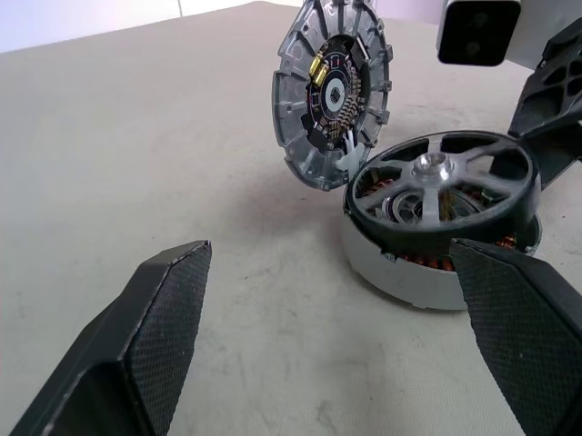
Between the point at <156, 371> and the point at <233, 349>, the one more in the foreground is the point at <156, 371>.
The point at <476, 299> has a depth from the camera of 89 mm.
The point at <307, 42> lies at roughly 135 mm from the camera.
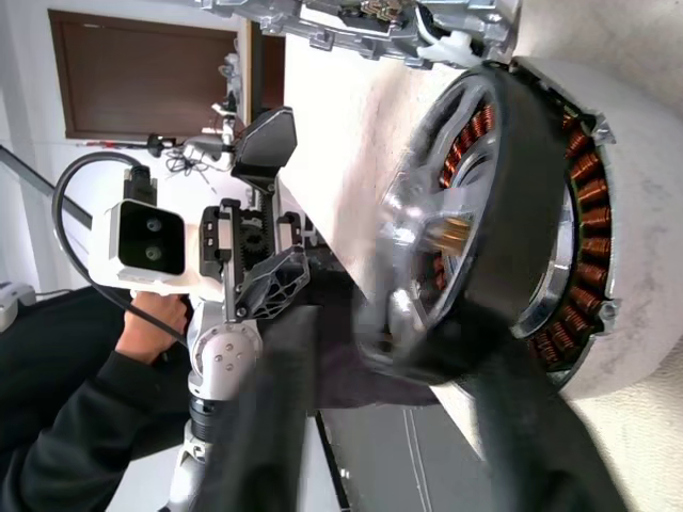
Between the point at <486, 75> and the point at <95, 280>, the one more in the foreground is the point at <486, 75>.
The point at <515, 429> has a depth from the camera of 65 mm.
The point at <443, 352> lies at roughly 74 mm from the camera.
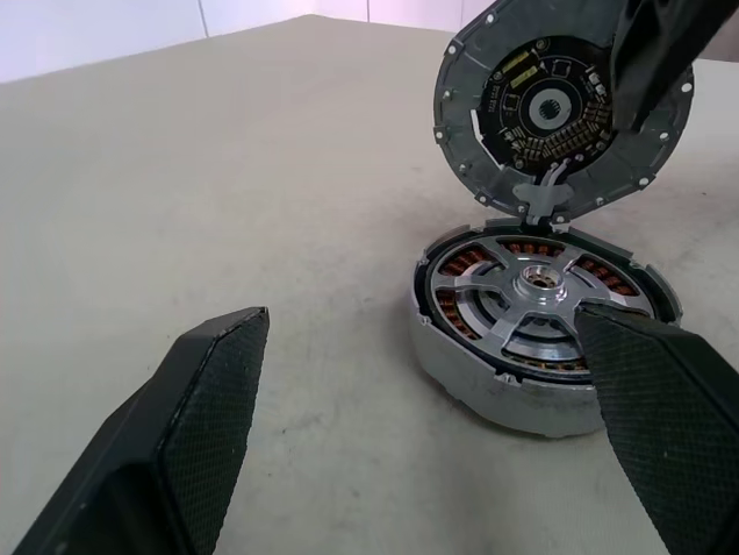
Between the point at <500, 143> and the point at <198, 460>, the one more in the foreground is the point at <198, 460>.
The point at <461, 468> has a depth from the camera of 136 mm.
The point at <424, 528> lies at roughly 123 mm from the camera.
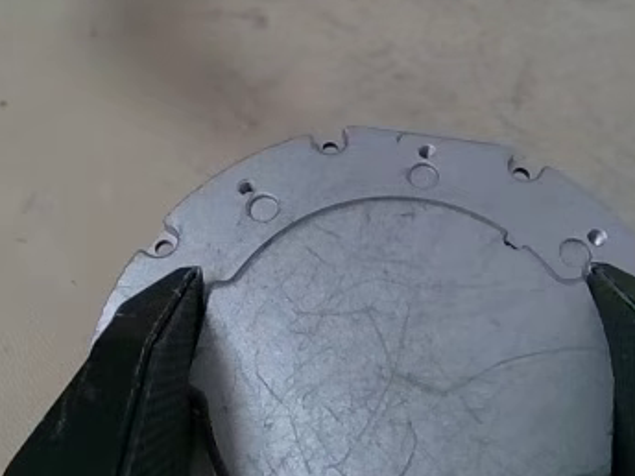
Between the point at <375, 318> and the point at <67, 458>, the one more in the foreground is the point at <67, 458>.
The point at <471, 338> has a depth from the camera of 99 mm.
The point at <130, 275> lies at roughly 108 mm from the camera.
